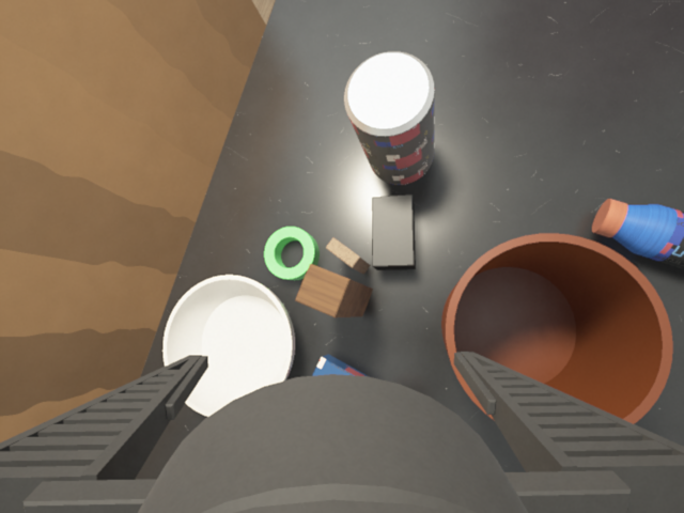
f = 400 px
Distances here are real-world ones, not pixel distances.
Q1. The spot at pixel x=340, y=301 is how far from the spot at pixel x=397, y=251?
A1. Approx. 100 millimeters.

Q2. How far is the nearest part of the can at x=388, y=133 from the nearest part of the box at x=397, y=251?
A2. Approx. 19 millimeters.

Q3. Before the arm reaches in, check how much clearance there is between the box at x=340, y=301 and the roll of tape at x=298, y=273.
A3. Approx. 31 millimeters.

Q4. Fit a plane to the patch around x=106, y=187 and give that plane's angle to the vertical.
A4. Approx. 0°.

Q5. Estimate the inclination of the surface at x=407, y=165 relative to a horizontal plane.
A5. Approx. 90°.

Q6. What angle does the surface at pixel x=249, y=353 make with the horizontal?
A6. Approx. 0°.

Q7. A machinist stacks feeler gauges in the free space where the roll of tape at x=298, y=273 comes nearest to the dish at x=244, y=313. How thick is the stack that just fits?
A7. Approx. 17 millimeters.

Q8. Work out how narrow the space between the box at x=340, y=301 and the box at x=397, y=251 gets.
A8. Approx. 18 millimeters.

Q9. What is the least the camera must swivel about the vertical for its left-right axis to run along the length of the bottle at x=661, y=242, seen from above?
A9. Approx. 23°.

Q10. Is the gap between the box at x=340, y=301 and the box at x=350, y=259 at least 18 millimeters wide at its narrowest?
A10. No.

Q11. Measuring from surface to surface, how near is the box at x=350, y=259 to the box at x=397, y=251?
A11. Approx. 6 millimeters.

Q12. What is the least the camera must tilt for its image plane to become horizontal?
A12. Approx. 15°.

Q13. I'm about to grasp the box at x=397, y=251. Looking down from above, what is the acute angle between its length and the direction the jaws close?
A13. Approx. 90°.

